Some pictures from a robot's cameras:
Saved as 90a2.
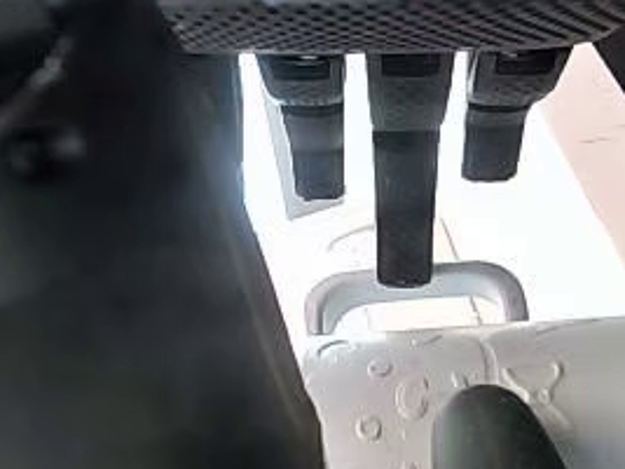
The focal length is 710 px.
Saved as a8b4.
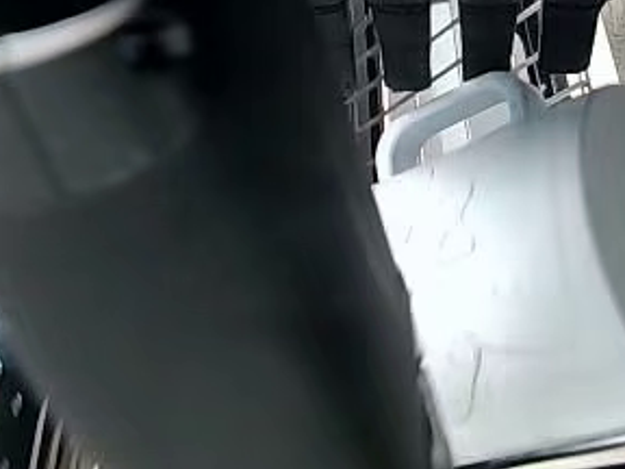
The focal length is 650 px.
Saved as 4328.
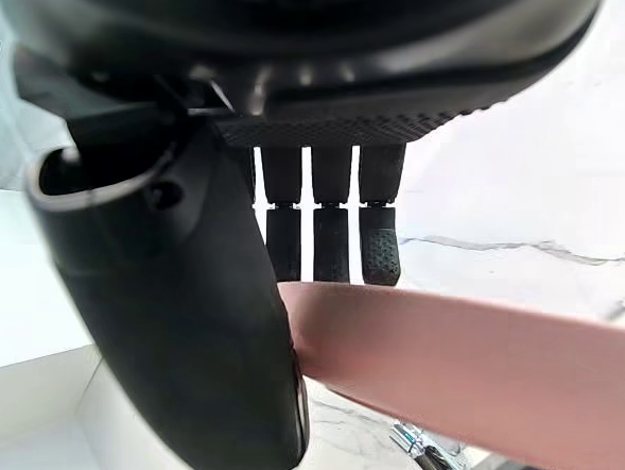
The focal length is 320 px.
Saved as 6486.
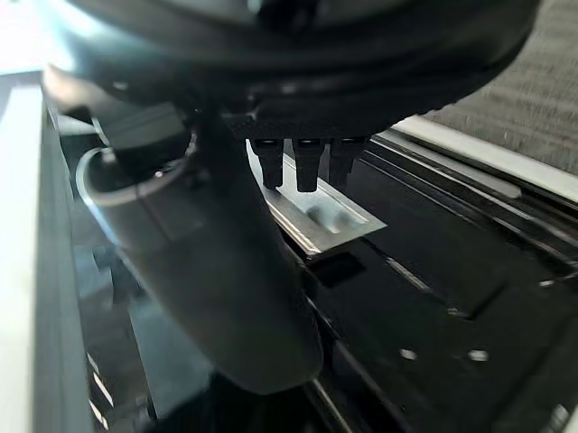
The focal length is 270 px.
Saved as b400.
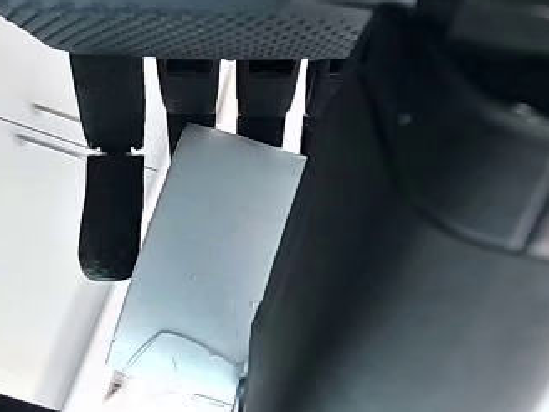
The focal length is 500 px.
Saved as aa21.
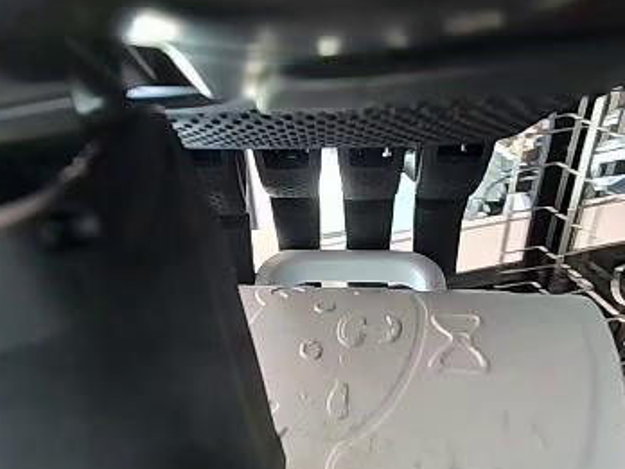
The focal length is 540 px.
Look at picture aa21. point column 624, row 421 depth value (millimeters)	79
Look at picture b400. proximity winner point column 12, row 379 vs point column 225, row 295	point column 225, row 295
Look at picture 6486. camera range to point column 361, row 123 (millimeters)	67
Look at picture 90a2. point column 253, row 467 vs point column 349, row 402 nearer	point column 253, row 467
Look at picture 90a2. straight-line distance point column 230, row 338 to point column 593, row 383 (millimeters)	79
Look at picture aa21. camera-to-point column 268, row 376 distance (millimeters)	94
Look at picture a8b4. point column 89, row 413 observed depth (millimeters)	58
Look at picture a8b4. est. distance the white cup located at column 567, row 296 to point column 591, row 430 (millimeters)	20
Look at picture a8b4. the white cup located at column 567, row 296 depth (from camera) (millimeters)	90
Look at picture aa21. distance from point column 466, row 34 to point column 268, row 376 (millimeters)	64
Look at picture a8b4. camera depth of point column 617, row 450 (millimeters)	93
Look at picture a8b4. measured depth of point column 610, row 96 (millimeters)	101
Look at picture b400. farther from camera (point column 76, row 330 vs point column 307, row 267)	point column 76, row 330
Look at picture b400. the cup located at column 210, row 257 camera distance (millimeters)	117
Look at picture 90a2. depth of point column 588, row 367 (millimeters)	115
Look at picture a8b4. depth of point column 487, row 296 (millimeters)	99
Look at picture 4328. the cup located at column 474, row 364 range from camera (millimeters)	67
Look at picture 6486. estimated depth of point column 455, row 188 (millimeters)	320
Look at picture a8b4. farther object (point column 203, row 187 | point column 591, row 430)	point column 591, row 430
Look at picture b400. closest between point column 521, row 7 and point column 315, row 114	point column 521, row 7
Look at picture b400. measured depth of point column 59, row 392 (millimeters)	750
